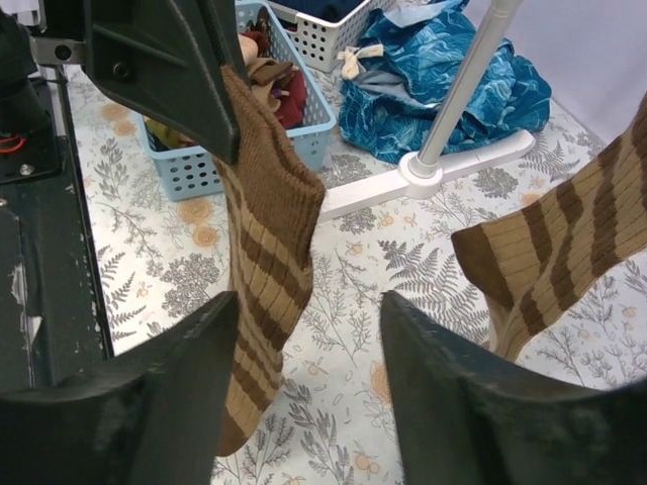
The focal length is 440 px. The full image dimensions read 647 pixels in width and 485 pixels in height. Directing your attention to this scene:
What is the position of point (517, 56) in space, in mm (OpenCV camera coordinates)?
(322, -311, 738)

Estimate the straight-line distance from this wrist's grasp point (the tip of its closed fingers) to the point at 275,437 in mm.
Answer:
267

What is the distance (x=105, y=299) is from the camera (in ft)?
1.398

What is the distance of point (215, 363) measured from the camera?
11.6cm

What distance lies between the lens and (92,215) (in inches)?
19.02

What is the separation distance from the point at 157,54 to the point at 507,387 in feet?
0.494

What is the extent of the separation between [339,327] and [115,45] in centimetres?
32.8

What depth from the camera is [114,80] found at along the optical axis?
0.568ft

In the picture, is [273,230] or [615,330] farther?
[615,330]

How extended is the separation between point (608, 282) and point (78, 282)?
0.578m

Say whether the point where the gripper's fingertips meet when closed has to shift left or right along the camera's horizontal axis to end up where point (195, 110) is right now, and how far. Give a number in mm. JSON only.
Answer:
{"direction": "left", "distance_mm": 39}

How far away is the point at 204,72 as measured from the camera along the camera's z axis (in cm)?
14.0

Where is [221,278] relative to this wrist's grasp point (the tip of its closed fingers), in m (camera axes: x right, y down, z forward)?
(-0.101, 0.018, 0.306)

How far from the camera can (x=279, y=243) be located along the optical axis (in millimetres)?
131

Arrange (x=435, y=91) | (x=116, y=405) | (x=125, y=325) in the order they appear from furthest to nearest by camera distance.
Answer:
(x=435, y=91) > (x=125, y=325) > (x=116, y=405)

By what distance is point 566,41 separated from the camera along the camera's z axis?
2.249ft

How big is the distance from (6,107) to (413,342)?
1.907 feet

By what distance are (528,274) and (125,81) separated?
204 millimetres

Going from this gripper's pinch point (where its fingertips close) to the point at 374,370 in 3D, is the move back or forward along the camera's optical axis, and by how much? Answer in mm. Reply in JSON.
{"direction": "forward", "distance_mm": 265}

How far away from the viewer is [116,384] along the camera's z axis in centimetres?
7.1

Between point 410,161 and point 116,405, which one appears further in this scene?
point 410,161

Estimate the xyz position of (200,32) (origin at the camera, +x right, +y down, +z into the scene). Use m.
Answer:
(-0.040, -0.068, 0.140)

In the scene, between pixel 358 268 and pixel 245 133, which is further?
pixel 358 268

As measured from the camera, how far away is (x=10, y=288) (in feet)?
1.369

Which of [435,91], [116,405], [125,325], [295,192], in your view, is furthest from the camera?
[435,91]

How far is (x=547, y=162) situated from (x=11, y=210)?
26.67 inches

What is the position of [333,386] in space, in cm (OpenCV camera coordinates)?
(0.8, 13.2, 40.0)
